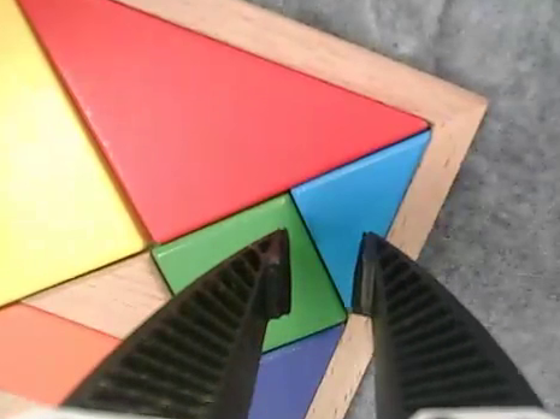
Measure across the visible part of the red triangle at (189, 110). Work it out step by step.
Actual size ≈ 4.9 cm
Opposite edges: (145, 228), (216, 41)
Size in pixels = √((216 - 145)² + (228 - 41)²) = 200 px
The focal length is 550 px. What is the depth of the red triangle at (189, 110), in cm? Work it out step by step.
Distance = focal length · actual size / size in pixels = 550 · 4.9 / 200 = 13.5 cm
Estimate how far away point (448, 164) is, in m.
0.131
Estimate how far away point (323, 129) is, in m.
0.130
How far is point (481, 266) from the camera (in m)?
0.146
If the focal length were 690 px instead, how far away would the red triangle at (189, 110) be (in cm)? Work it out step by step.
Distance = focal length · actual size / size in pixels = 690 · 4.9 / 200 = 16.9 cm
